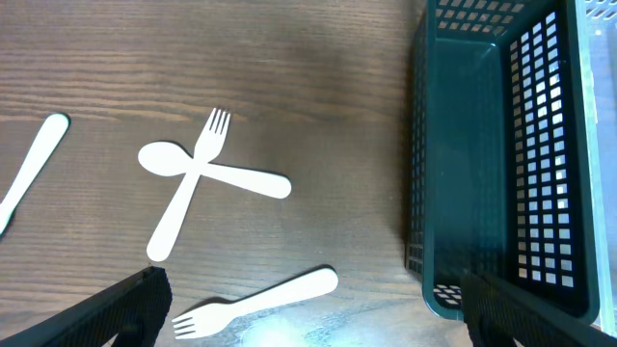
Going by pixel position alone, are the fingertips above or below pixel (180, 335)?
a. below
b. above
b. above

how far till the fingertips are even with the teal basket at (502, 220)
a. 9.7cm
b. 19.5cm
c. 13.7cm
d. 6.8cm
b. 19.5cm

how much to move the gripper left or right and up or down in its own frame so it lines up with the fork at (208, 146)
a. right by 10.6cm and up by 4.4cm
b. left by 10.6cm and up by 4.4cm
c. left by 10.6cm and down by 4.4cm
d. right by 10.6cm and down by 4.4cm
c. left by 10.6cm and down by 4.4cm

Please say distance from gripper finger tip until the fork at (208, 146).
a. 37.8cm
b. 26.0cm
b. 26.0cm

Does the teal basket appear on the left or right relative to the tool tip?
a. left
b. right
b. right

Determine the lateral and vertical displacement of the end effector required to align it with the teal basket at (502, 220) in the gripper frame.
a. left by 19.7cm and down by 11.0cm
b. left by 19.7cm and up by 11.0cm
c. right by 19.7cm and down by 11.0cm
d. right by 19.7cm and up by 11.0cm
c. right by 19.7cm and down by 11.0cm

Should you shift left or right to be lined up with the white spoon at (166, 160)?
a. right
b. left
b. left

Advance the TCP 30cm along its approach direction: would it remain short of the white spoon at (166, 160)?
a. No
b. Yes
a. No

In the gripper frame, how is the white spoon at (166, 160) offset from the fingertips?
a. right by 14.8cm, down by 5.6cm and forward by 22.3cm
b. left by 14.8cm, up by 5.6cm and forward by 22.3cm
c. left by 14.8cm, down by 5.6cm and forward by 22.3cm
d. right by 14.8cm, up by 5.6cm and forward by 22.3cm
c. left by 14.8cm, down by 5.6cm and forward by 22.3cm

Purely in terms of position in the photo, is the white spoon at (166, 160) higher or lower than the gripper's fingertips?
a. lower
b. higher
b. higher

